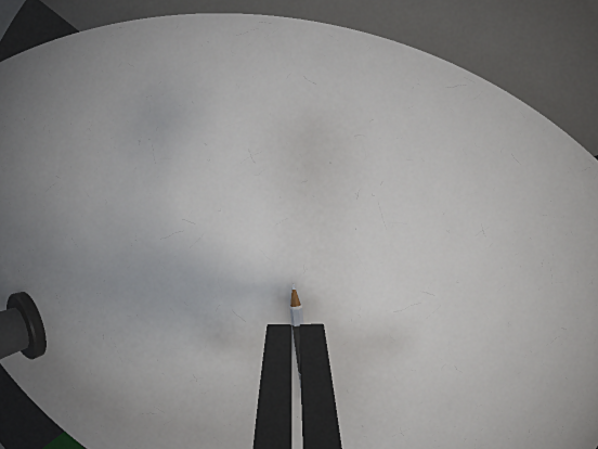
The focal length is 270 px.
(1) For this image, is the camera closer to the surface at column 416, row 3 or not, when compared with the pencil at column 295, row 322? (Y/N)
Solution: N
(2) Guess how far the surface at column 166, row 242 is from the lens. [millimetres]
Solution: 196 millimetres
(3) What is the distance between the camera and the surface at column 332, row 210? [millimetres]
Solution: 188 millimetres
(4) What's the depth of the surface at column 549, row 172 in this frame? [millimetres]
Solution: 174 millimetres
(5) Guess how far the surface at column 150, row 65 is from the lens. [millimetres]
Solution: 204 millimetres
(6) Length of the straight line joining the pencil at column 295, row 322 and the surface at column 416, row 3? [millimetres]
Solution: 513 millimetres
(7) the depth at the surface at column 131, row 373? [millimetres]
Solution: 196 millimetres
